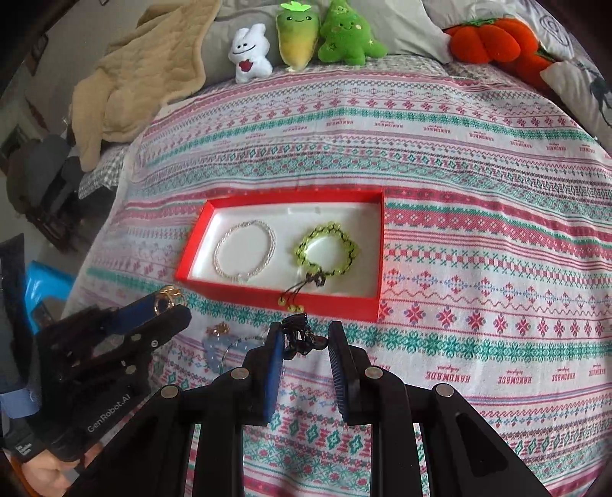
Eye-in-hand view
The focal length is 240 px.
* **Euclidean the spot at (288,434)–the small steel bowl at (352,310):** small steel bowl not visible
* **range the spot at (123,216) to the red box at (373,249):** 46.1 centimeters
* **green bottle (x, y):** not in this picture
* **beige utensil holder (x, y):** not in frame
